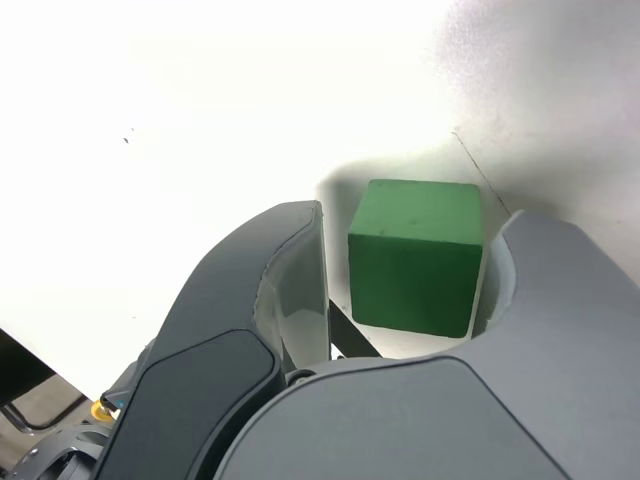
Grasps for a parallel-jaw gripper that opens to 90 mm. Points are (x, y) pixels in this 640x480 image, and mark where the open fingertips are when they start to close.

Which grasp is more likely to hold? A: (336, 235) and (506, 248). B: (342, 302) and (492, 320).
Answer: A

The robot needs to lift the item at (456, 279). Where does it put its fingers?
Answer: [[339, 231], [502, 246]]

